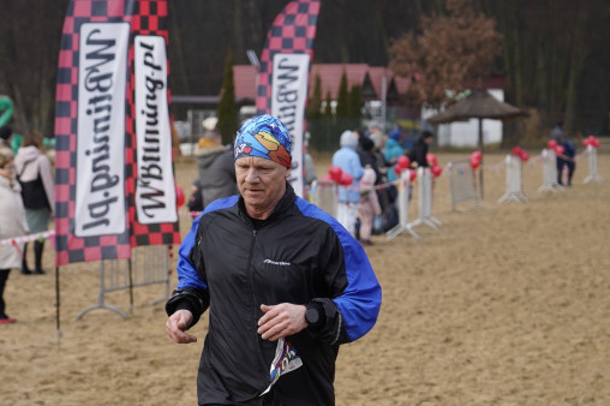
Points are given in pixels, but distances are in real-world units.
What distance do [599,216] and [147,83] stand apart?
516 inches

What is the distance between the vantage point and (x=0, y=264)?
10.8 meters

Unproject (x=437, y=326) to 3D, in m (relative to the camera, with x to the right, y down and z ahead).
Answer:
(1.30, 1.22, 11.02)

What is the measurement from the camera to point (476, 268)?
15009mm

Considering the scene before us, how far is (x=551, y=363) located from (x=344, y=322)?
592 centimetres

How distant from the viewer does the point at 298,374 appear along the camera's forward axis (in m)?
3.84

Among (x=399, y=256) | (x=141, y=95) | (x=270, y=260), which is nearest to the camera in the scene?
(x=270, y=260)

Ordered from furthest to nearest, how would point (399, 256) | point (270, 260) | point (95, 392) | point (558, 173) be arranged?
point (558, 173) → point (399, 256) → point (95, 392) → point (270, 260)

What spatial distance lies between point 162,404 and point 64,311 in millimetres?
4215

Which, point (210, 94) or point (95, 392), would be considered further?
point (210, 94)

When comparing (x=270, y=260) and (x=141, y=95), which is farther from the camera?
(x=141, y=95)

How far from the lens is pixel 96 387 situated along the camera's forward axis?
28.1 feet

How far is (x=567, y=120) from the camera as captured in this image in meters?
58.0

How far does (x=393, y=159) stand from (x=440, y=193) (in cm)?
662

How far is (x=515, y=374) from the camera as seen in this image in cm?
898

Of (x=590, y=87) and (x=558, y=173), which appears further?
(x=590, y=87)

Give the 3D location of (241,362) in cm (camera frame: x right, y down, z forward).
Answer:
(-22, 56, 386)

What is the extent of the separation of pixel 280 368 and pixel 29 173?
10136 mm

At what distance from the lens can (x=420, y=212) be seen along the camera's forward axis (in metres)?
19.8

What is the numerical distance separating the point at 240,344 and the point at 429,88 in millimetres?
58159

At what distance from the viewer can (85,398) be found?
324 inches

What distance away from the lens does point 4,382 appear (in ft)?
28.4

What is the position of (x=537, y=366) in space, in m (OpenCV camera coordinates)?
(1.89, 1.35, 9.21)
